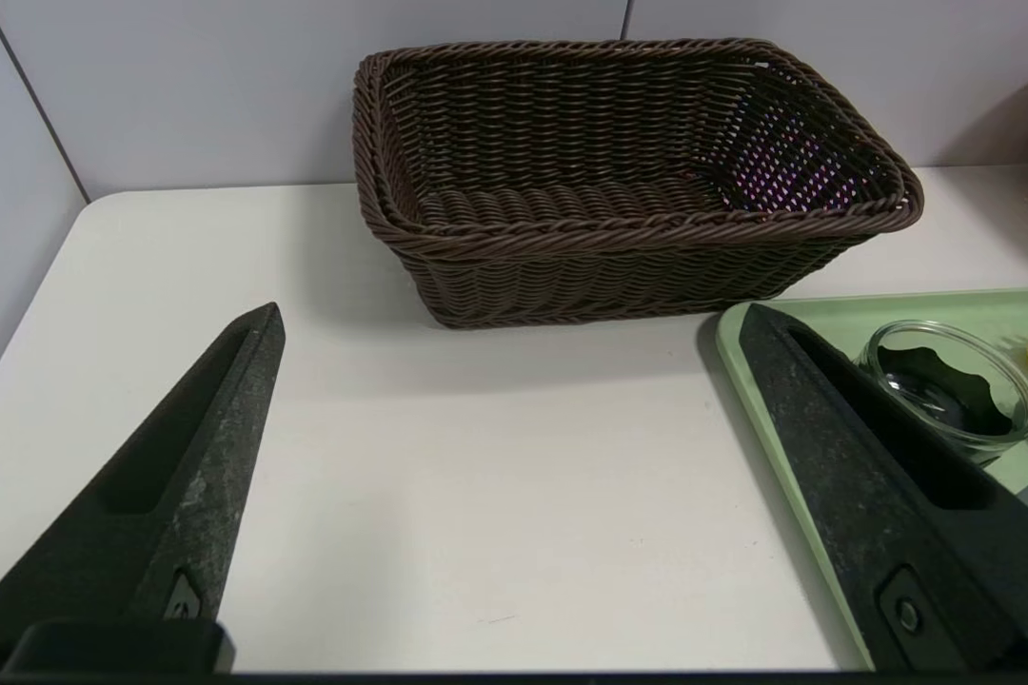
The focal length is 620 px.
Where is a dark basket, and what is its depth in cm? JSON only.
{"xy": [615, 181], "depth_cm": 47.2}
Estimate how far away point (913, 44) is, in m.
0.437
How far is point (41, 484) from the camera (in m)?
0.313
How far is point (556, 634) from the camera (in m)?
0.266
